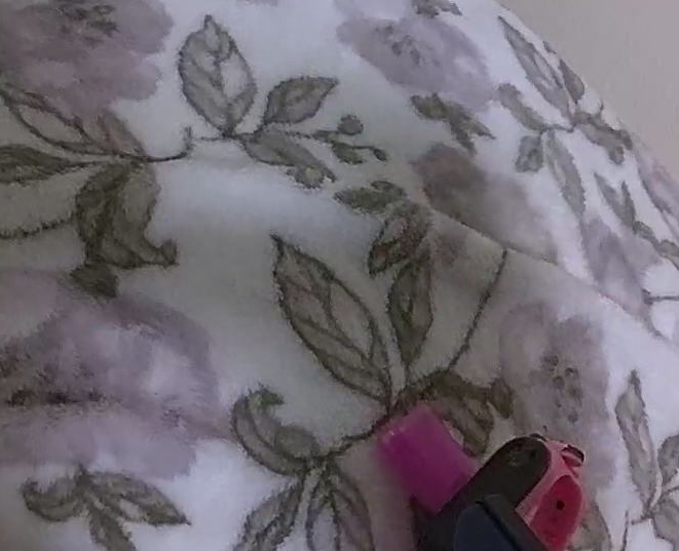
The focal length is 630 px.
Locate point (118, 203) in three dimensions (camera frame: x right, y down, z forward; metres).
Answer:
(-0.059, -0.020, 0.163)

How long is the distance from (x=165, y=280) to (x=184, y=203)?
23 millimetres

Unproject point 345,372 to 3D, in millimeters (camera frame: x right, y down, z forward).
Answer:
(2, 27, 178)

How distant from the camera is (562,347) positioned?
224mm

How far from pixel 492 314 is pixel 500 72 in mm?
129

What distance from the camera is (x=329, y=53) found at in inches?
9.04

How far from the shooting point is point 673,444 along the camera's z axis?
9.58 inches

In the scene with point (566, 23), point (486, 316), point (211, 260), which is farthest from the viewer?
point (566, 23)

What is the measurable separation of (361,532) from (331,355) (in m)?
0.050

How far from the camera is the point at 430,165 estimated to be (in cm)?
23.0

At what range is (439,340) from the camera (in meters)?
0.199

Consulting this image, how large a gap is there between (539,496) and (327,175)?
0.113 metres

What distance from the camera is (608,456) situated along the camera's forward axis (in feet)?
0.722

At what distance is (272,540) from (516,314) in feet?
0.385

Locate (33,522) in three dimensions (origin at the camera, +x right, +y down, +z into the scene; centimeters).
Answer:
(-6.7, 5.6, 12.2)

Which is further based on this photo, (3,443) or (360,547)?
(360,547)

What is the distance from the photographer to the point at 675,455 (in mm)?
242

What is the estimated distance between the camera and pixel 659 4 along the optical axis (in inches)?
11.30

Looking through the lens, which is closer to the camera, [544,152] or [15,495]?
[15,495]

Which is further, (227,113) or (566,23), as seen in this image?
(566,23)

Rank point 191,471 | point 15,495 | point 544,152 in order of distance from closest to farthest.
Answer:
point 15,495, point 191,471, point 544,152

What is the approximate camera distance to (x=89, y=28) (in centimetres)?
18.4

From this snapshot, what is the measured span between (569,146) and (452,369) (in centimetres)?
14.6
